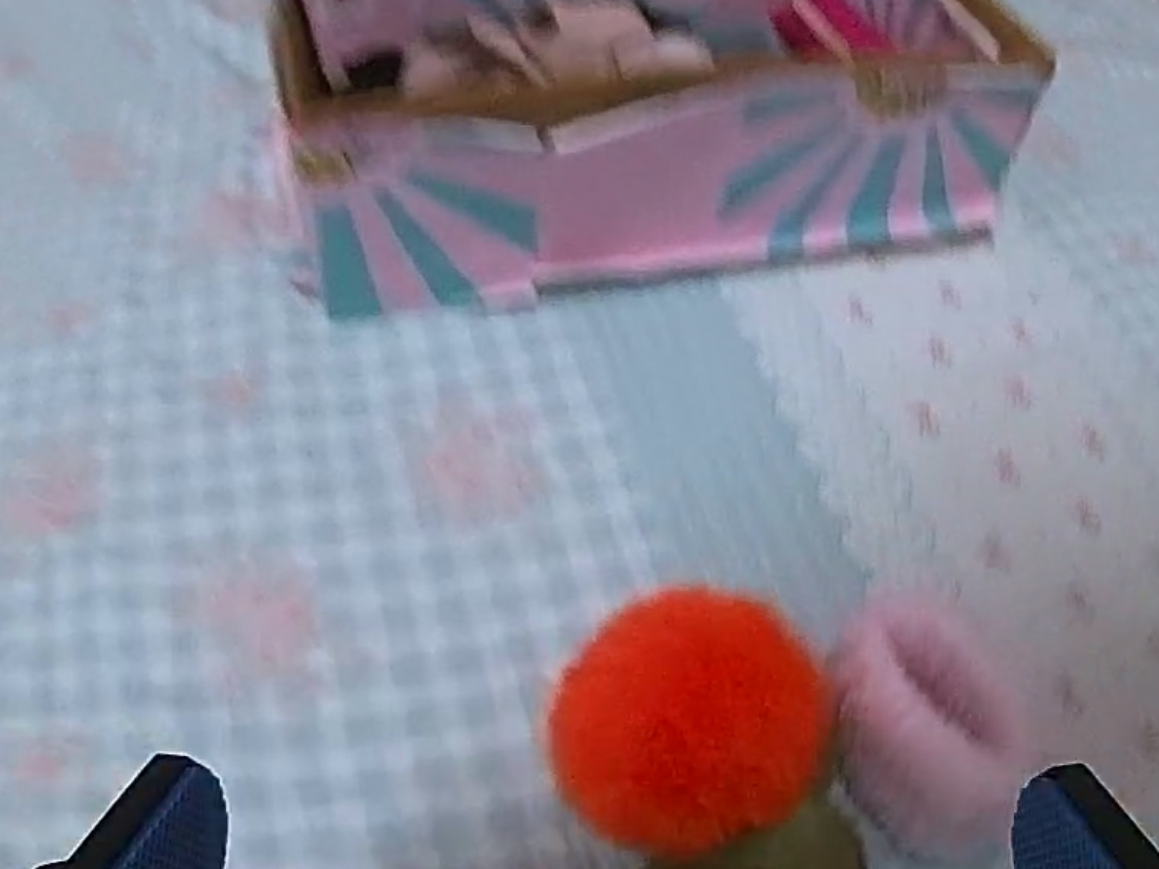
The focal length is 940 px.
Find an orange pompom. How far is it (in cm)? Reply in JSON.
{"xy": [695, 713], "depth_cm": 25.9}
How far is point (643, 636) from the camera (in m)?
0.27
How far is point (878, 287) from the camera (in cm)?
42.3
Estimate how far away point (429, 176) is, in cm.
30.9
